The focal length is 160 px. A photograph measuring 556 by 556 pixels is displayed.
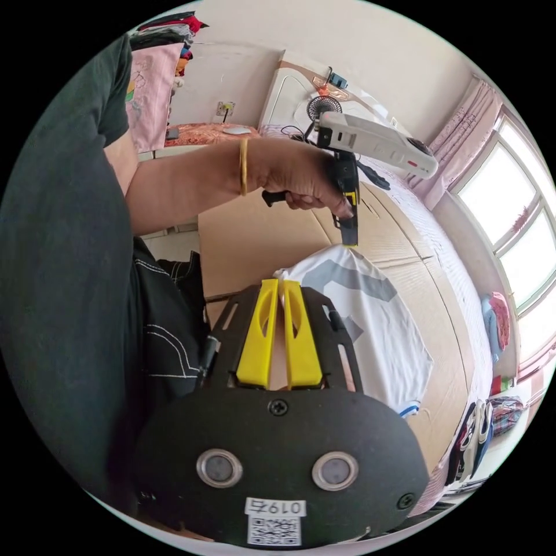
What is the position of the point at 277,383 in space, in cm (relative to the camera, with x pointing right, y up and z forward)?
(0.0, -16.4, 23.2)

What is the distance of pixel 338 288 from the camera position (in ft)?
1.082

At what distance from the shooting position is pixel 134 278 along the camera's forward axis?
203 mm

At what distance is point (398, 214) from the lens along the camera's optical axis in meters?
0.886

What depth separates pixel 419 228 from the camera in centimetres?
106.3

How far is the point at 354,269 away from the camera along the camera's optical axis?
0.355 m

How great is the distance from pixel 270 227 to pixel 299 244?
0.086 m

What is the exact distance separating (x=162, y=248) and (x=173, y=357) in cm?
127.5

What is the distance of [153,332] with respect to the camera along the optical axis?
19.9cm

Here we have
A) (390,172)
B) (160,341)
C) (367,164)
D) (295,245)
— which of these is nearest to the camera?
(160,341)

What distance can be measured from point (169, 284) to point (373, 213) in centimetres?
86.6

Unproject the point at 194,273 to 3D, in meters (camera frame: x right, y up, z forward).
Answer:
(-0.179, 0.019, 0.322)

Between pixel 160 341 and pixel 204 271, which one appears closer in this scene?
pixel 160 341

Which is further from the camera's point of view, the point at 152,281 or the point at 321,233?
the point at 321,233

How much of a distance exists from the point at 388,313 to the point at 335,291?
0.507ft

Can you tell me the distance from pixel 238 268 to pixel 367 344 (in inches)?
11.84

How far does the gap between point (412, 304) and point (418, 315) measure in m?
0.047

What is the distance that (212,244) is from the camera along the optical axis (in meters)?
0.326

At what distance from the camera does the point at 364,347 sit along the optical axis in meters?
0.283

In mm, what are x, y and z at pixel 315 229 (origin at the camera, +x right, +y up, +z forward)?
(110, 152, 447)

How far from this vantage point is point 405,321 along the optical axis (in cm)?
33.5

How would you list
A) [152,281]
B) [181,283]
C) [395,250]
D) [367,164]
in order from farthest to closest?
[367,164], [395,250], [181,283], [152,281]

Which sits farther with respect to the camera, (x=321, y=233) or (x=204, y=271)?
(x=321, y=233)
